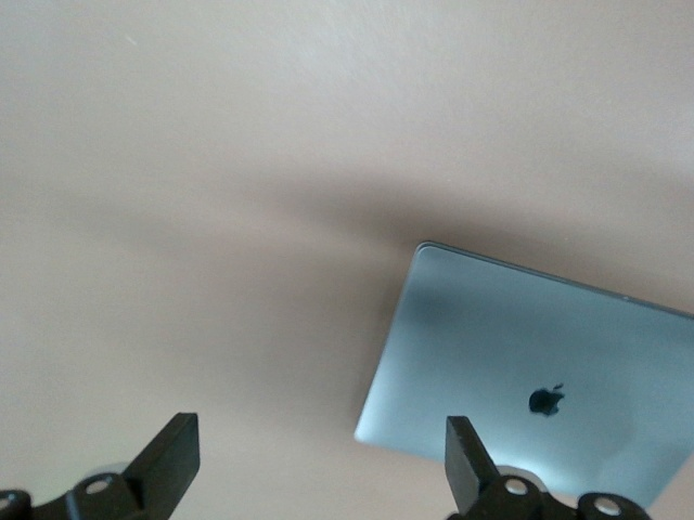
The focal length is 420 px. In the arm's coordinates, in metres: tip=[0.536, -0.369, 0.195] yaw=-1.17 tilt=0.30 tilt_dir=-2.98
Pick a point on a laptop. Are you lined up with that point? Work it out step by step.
Laptop: at (541, 369)
Spot straight below the gripper: (354, 249)
Offset right in the picture ≈ 0.165 m
Offset up in the picture ≈ -0.111 m
Picture right, in the arm's axes = (cos(yaw), sin(yaw)) = (cos(-1.17), sin(-1.17)) = (0.390, -0.921)
Picture up, in the arm's axes = (-sin(yaw), cos(yaw)) = (0.921, 0.390)
Move = offset right × picture right + offset up × picture up = 0.165 × (0.390, -0.921) + (-0.111) × (0.921, 0.390) = (-0.038, -0.195) m
Target = tip + move = (0.536, -0.369) + (-0.038, -0.195) = (0.498, -0.564) m
Distance to move = √((-0.038)² + (-0.195)²) = 0.199 m
Lined up (within 0.02 m)? 0.199 ≥ 0.02, so no
